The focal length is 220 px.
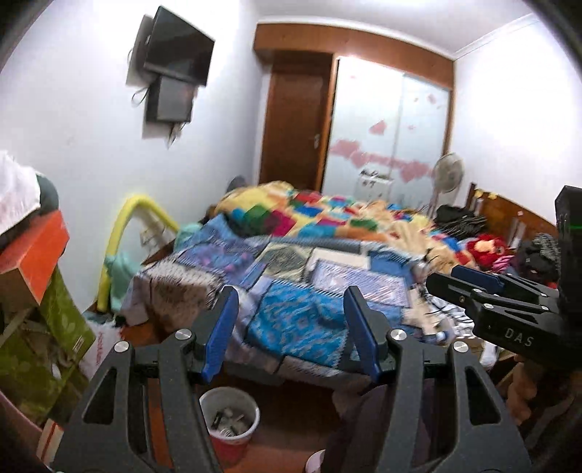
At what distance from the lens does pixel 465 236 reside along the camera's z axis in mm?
1259

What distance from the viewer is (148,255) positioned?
1.247 meters

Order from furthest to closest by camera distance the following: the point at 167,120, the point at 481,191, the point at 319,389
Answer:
the point at 481,191 > the point at 167,120 > the point at 319,389

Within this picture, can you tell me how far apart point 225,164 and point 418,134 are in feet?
7.263

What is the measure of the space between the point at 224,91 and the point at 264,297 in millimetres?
2016

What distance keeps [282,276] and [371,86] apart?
2.391m

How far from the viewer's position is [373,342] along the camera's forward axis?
0.070 metres

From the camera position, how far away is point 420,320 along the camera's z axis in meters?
0.522

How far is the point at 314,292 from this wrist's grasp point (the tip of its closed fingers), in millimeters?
493

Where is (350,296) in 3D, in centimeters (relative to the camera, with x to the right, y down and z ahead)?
(2.8, 3.0, 10.2)

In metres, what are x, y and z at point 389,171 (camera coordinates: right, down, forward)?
(1.116, -0.727, 2.321)

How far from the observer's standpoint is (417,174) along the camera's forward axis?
227.5 centimetres

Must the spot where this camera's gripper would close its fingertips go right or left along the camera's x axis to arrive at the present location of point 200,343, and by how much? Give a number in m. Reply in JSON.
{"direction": "left", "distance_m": 0.033}

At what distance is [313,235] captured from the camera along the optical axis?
96.4 cm

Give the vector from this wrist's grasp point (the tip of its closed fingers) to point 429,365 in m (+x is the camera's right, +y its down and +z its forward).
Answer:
(0.048, 0.011, -0.074)

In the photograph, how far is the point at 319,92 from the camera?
8.509 feet

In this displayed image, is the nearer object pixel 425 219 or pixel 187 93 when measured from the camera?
pixel 187 93

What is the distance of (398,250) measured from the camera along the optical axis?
880 mm

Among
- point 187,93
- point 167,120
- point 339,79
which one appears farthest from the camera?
point 339,79

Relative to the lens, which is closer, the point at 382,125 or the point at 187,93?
the point at 187,93

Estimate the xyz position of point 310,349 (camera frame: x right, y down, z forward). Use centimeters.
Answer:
(4.7, 28.5, 50.3)

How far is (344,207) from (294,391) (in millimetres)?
1089

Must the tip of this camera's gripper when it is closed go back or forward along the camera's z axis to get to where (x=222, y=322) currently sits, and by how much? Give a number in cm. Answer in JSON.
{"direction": "back", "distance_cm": 4.1}

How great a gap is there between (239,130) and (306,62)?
129.5 centimetres

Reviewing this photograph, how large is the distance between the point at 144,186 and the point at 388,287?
1355 millimetres

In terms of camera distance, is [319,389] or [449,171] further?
[449,171]

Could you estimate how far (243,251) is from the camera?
0.724 metres
